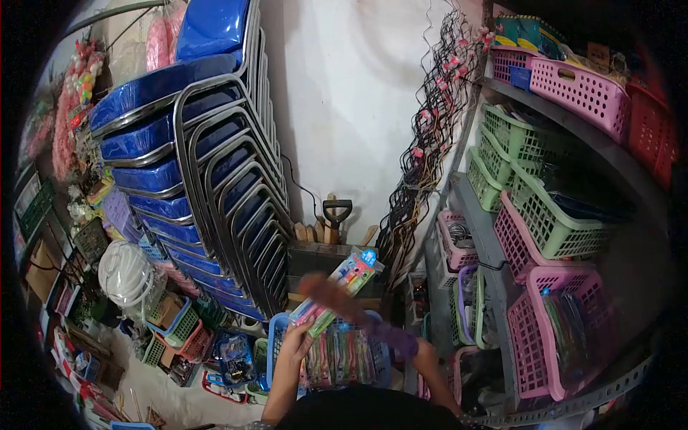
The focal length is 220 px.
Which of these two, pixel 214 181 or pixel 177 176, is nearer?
pixel 177 176

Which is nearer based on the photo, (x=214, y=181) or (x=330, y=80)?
(x=214, y=181)

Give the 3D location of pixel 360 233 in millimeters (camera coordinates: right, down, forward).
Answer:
(63, 116, 1253)

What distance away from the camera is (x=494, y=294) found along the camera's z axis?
0.467m

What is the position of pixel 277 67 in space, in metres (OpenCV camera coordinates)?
(-0.294, -0.599, 0.720)

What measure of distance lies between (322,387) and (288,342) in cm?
36.7

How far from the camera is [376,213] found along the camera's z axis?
1.166 metres

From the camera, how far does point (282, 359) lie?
0.381 meters

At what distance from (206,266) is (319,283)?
51.6cm

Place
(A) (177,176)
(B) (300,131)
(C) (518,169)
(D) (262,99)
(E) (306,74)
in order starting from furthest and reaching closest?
1. (B) (300,131)
2. (E) (306,74)
3. (D) (262,99)
4. (C) (518,169)
5. (A) (177,176)

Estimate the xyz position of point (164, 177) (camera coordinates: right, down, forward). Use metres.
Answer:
(-0.380, -0.073, 0.330)

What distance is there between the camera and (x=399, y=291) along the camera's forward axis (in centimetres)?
158.9

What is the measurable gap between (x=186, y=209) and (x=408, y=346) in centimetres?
61.6

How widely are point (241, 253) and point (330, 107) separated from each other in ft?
2.156

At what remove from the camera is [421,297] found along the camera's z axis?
125.3 cm

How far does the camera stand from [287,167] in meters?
0.996

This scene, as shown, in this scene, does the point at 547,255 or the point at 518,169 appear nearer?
the point at 547,255

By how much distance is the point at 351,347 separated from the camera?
0.738 m

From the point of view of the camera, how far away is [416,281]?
1.419 m

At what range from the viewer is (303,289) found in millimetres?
445

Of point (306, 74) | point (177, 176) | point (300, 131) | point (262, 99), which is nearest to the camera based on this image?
point (177, 176)

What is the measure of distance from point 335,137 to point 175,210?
714 mm

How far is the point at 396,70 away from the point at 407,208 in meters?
0.616
